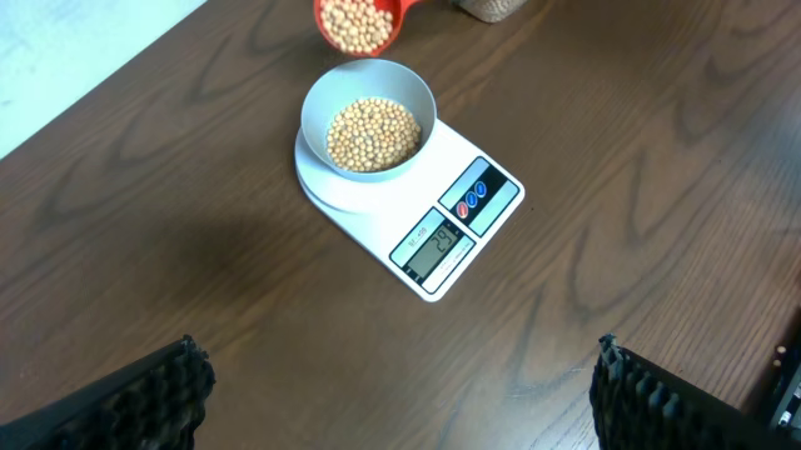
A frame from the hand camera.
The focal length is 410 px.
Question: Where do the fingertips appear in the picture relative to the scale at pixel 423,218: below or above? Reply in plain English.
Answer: The fingertips appear below the scale at pixel 423,218 in the picture.

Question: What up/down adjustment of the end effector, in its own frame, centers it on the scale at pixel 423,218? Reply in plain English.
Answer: The up/down move of the end effector in its own frame that lines it up with the scale at pixel 423,218 is 9.6 centimetres down.

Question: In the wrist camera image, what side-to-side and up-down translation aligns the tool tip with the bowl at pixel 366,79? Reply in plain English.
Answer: The offset is 3.6 centimetres left and 2.6 centimetres up.

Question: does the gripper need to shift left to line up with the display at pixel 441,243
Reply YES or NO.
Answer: NO

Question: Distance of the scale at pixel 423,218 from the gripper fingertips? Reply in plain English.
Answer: Approximately 30.5 centimetres.

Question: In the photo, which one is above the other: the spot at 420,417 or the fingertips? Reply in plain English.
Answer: The fingertips appear above the spot at 420,417 in the photo.

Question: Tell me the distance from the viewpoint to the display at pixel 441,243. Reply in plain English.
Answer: Roughly 39.2 centimetres from the viewpoint.

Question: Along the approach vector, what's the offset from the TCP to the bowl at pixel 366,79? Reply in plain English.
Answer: The bowl at pixel 366,79: 34.8 centimetres.

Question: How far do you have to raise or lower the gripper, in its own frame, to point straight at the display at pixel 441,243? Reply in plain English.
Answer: The gripper's vertical error to the display at pixel 441,243, expressed in its own frame, is 11.6 centimetres down.

